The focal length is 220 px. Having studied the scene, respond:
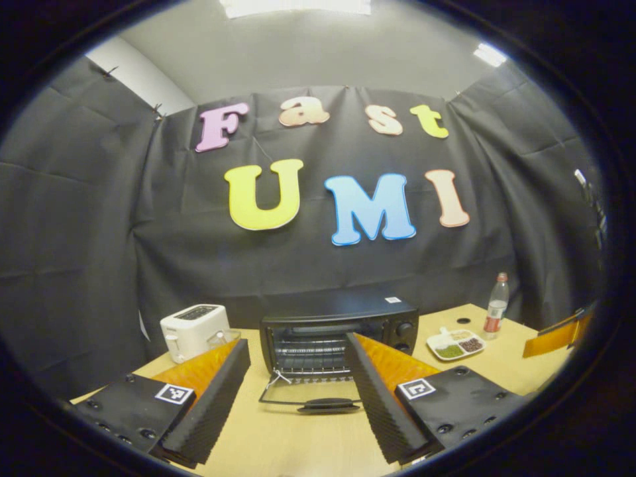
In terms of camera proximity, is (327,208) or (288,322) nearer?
(288,322)

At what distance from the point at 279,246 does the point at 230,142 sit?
26.87 inches

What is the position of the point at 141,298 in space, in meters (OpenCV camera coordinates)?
(-0.853, 0.337, 0.731)

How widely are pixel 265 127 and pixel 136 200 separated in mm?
810

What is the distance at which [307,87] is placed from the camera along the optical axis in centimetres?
103.7

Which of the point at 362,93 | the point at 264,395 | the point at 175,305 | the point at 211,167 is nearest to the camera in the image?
the point at 264,395

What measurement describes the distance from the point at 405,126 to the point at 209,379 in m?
1.32

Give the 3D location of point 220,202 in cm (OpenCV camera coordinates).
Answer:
(-42.9, -18.7, 86.2)

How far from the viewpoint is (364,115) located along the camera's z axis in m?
0.98

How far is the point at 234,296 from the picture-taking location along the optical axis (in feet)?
2.70

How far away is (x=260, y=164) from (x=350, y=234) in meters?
0.55

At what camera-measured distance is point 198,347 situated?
451 millimetres

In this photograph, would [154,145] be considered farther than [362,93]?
No

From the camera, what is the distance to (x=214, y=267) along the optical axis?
82.1 centimetres

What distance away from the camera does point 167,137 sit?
0.91m

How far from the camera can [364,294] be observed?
0.83 meters

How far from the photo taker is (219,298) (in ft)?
2.67

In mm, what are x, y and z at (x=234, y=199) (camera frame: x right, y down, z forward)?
(-362, -201, 868)

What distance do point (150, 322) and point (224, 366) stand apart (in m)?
1.09

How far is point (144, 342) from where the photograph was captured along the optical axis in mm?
637

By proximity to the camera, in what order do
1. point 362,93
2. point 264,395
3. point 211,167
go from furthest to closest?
point 362,93
point 211,167
point 264,395

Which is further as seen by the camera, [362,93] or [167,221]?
[362,93]

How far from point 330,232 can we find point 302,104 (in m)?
0.87
